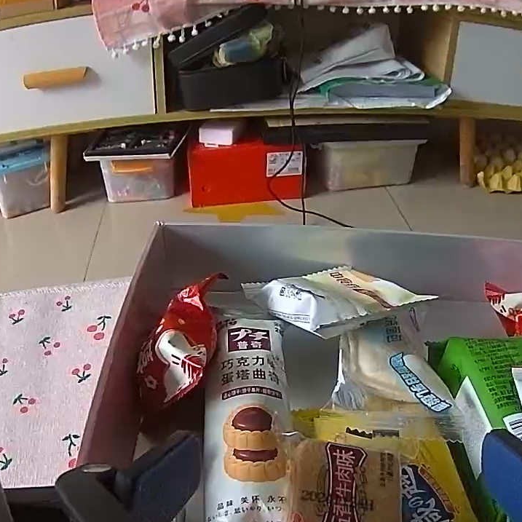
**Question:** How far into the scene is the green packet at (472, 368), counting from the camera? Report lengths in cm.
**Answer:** The distance from the camera to the green packet at (472, 368) is 21.5 cm.

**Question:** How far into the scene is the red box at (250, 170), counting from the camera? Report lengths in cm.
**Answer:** The distance from the camera to the red box at (250, 170) is 98.3 cm.

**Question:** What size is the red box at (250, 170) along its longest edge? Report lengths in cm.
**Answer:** The estimate for the length of the red box at (250, 170) is 22.0 cm.

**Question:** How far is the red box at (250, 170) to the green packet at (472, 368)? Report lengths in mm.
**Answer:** Between the red box at (250, 170) and the green packet at (472, 368), the distance is 850 mm.

